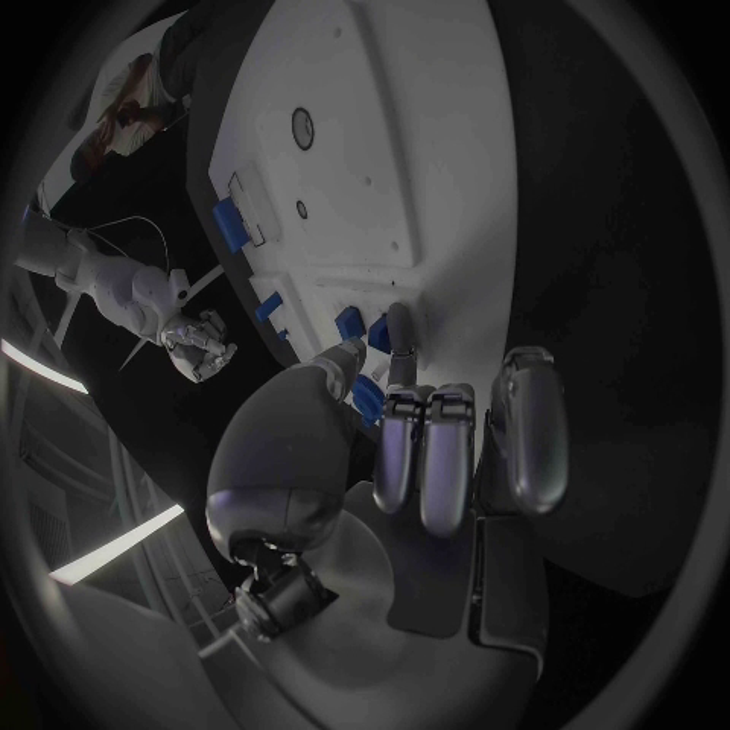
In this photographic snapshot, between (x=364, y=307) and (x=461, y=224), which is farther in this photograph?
(x=364, y=307)

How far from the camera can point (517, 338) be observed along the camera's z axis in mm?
98

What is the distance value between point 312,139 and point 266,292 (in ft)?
0.791

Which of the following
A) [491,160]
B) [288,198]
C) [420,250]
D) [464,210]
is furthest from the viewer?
[288,198]

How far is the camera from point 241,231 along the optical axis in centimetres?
23.0

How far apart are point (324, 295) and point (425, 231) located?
117mm

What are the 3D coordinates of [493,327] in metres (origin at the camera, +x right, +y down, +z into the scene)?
(0.068, -0.017, 0.101)

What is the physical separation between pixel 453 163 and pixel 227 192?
31.5 cm

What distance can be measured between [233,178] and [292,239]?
86mm

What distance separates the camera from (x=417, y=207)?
91 mm

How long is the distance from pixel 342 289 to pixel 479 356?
0.362 feet

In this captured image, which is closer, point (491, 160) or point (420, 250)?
point (491, 160)

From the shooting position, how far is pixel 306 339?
0.961 feet

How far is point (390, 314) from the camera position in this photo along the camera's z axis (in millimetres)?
129

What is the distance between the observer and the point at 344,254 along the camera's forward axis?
137 mm

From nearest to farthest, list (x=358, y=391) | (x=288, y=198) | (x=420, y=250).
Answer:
(x=420, y=250) < (x=288, y=198) < (x=358, y=391)

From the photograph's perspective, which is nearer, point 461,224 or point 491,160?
point 491,160

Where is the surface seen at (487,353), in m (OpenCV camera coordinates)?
(0.072, -0.007, 0.113)

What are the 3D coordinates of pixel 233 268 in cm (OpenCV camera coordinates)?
(-36.1, -21.1, 46.2)

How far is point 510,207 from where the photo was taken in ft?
0.208

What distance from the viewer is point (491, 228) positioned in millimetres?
74

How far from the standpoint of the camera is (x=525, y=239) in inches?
2.69

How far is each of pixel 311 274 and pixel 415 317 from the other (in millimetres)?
128
